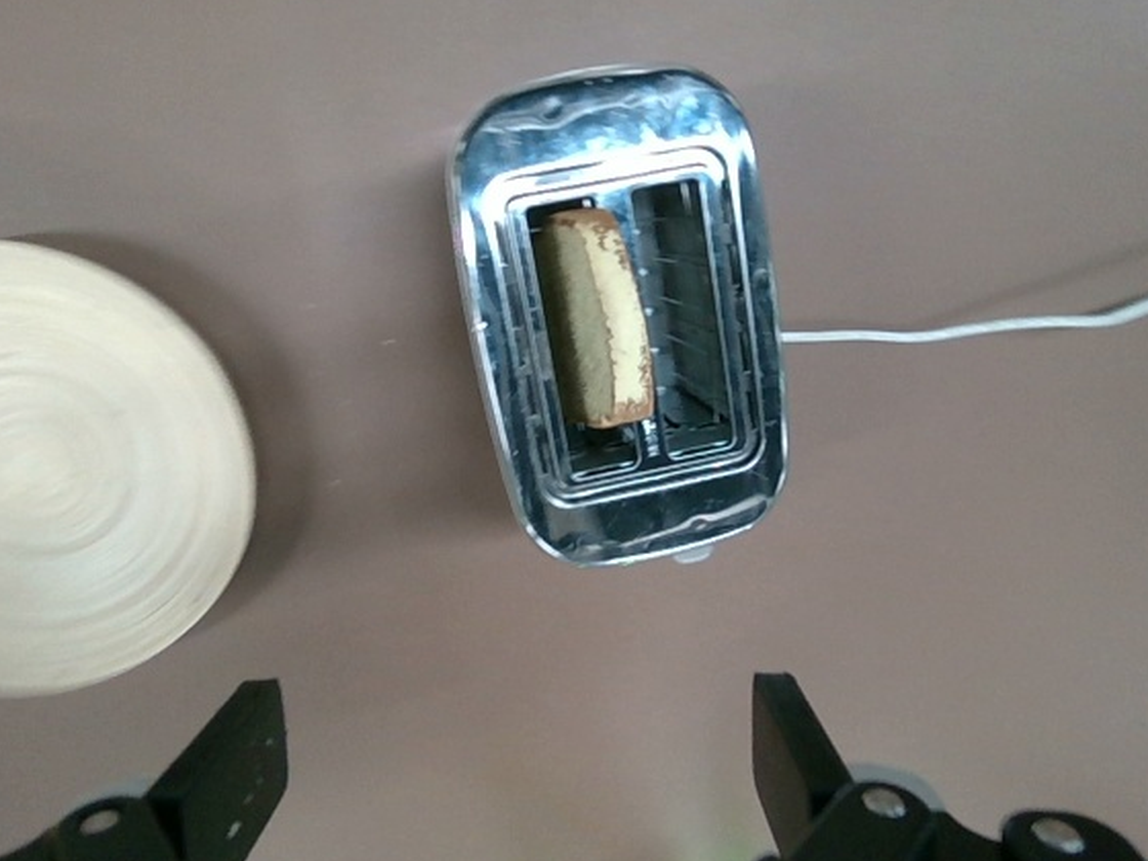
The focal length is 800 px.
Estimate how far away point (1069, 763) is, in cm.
71.5
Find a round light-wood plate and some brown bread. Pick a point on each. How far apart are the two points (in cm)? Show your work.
Round light-wood plate: pixel (58, 462), depth ~ 53.7 cm
Brown bread: pixel (599, 316), depth ~ 37.7 cm
Difference in the image plane ~ 37.3 cm
Depth difference = 53.7 - 37.7 = 16.0 cm
Straight-line distance = sqrt(difference in the image plane**2 + depth difference**2) = sqrt(37.3**2 + 16.0**2) = 40.6 cm
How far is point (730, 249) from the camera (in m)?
0.397
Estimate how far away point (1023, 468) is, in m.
0.646
